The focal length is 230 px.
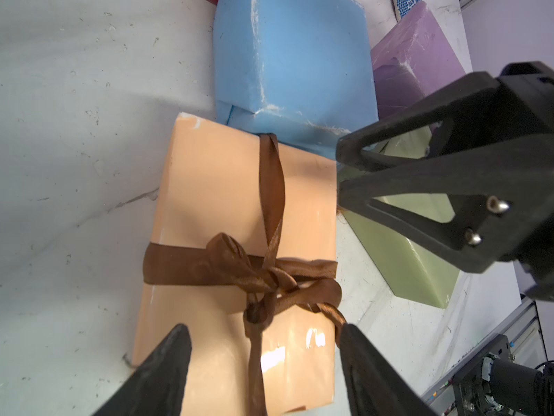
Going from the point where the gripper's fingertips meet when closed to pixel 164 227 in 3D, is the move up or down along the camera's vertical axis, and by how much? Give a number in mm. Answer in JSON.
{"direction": "up", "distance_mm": 39}

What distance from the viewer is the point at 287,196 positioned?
168 mm

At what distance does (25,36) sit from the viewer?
151 millimetres

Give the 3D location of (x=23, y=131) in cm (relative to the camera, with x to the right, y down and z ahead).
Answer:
(-16.5, -4.6, 14.5)

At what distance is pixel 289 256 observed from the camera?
0.16m

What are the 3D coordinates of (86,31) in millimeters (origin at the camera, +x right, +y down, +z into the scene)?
(-144, -125, 170)

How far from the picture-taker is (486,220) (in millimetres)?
103

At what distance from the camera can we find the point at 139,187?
0.18m

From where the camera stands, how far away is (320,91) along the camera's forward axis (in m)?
0.18

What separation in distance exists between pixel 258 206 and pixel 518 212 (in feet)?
0.40

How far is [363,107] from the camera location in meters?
0.20

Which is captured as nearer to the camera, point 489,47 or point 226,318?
point 226,318

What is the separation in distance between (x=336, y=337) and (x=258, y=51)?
7.69 inches

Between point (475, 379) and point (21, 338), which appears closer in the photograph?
point (21, 338)

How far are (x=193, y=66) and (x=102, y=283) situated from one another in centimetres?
18.4

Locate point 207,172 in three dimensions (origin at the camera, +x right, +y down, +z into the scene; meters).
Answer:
(-0.043, -0.020, 0.141)

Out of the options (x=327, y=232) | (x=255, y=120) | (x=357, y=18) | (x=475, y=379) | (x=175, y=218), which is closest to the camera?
(x=175, y=218)

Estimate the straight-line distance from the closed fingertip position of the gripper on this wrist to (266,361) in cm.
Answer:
6.1

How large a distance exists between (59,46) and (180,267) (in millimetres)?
176

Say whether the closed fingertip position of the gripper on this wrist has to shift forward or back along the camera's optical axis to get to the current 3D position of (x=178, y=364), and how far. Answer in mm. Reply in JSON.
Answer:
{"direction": "back", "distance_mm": 22}

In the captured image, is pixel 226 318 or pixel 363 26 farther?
pixel 363 26

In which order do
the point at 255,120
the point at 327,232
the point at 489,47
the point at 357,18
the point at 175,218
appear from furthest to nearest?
the point at 489,47, the point at 357,18, the point at 327,232, the point at 255,120, the point at 175,218

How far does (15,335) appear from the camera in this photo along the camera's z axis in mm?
133

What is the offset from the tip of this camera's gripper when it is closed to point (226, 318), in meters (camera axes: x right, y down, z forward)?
(-0.026, 0.011, 0.040)

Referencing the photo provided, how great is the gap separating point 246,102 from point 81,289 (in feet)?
0.53

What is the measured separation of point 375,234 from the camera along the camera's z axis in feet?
0.88

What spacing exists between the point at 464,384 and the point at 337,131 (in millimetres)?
423
